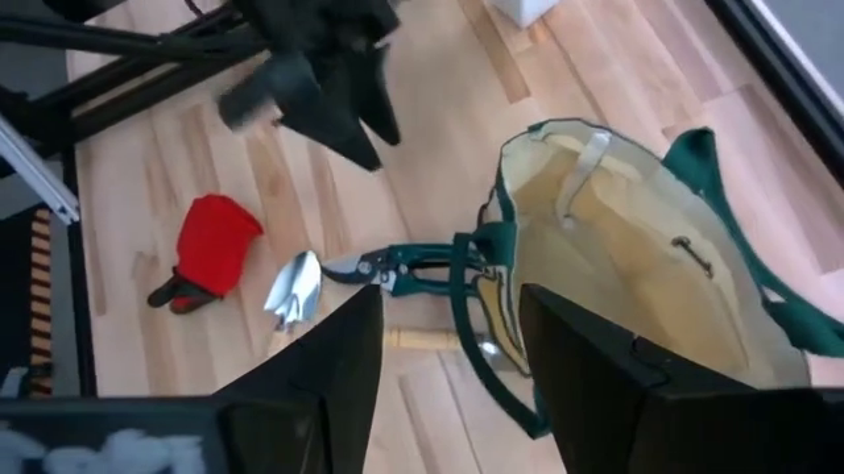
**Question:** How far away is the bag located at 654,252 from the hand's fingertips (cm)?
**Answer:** 23.7

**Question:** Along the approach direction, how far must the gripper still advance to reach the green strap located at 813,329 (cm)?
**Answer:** 7.7

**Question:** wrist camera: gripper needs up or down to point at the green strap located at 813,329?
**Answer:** down

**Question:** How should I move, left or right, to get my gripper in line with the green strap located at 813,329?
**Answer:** right

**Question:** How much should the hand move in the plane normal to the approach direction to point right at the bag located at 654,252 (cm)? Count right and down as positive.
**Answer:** [15.0, 5.8]

